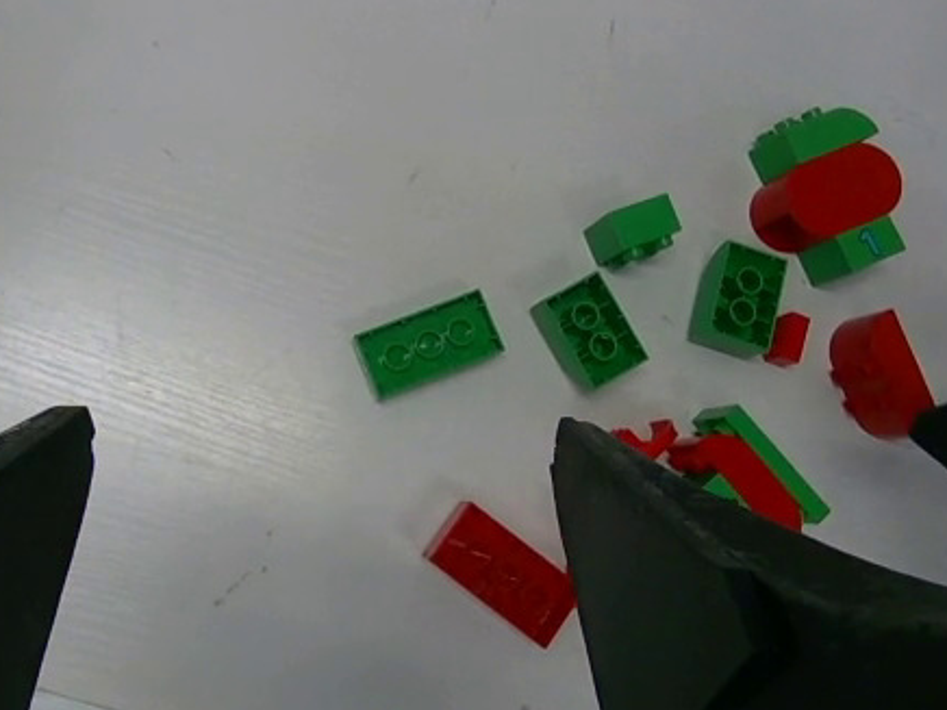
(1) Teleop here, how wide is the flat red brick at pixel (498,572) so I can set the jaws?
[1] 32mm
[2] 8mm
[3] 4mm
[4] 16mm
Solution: 1
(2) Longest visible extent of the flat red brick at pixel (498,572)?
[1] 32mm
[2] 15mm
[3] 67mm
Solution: 3
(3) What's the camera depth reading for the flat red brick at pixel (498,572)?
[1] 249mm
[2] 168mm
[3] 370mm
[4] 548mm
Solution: 3
